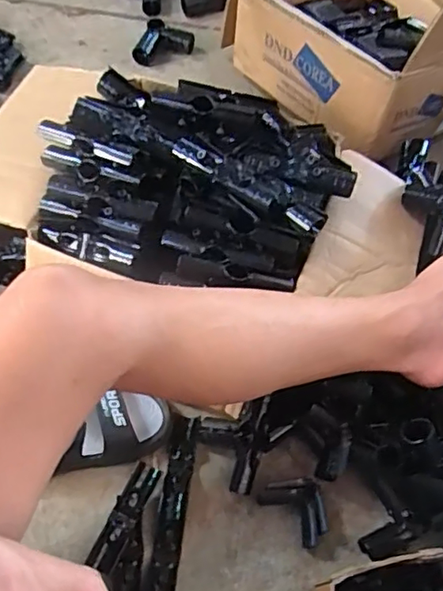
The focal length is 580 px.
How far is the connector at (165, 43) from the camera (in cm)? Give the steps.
Endpoints: (133, 48), (194, 48)
True size ≈ 10.3 cm
Apparent size = 194 − 133 = 61 px
Depth = focal length × true size ÷ apparent size = 580 × 10.3 ÷ 61 = 97.9 cm
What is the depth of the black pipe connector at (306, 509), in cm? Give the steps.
Endpoints: (261, 490), (318, 545)
True size ≈ 9.3 cm
Apparent size = √((318 − 261)² + (545 − 490)²) = 79 px
Depth = focal length × true size ÷ apparent size = 580 × 9.3 ÷ 79 = 68.3 cm
